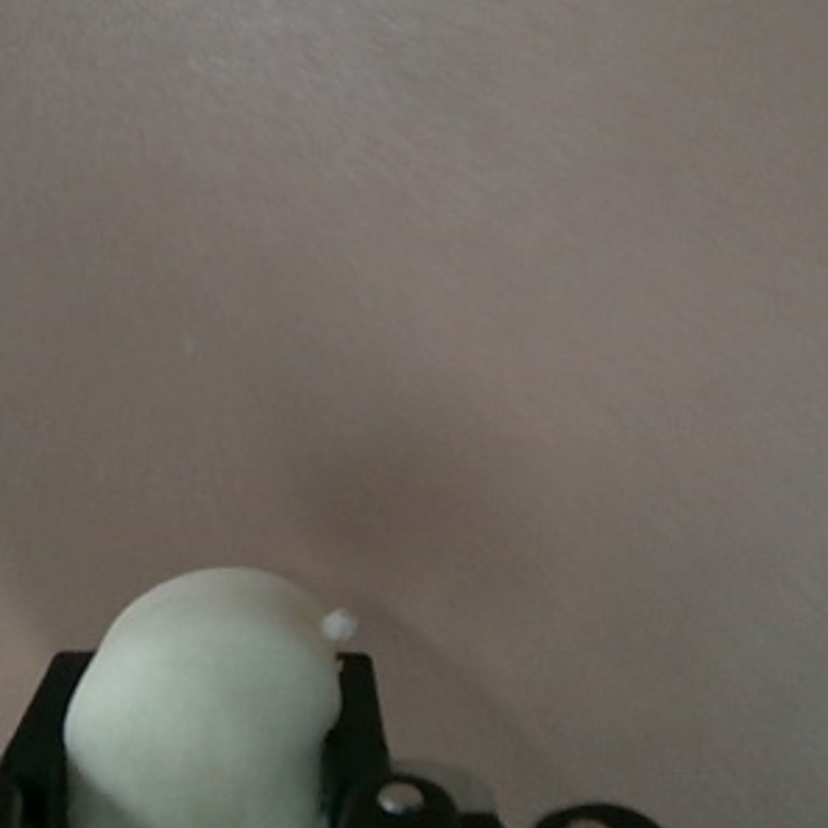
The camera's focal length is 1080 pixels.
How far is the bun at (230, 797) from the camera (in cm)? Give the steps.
Real span ≈ 3.0 cm
Edges: (74, 778), (326, 810)
Apparent span = √((326 - 74)² + (810 - 778)²) = 254 px
Depth = focal length · real span / apparent span = 1080 · 3.0 / 254 = 12.8 cm
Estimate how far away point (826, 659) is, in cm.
16.2
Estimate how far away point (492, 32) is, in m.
0.168
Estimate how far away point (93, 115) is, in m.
0.185
